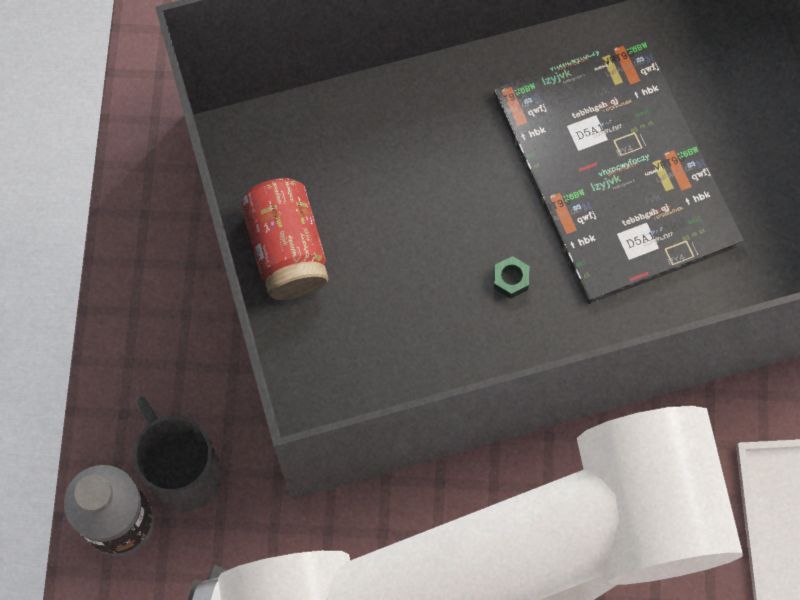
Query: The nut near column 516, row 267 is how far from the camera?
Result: Approximately 157 centimetres.
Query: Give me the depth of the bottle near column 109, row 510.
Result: It's roughly 140 centimetres from the lens.
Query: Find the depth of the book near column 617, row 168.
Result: Close to 160 centimetres.
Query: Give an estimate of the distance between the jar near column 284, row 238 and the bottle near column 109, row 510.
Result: Roughly 30 centimetres.
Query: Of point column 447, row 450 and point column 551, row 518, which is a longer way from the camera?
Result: Point column 447, row 450 is further away.
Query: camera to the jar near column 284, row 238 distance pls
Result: That's 153 centimetres.
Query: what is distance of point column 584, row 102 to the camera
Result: Approximately 162 centimetres.
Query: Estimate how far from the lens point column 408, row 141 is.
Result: Around 162 centimetres.
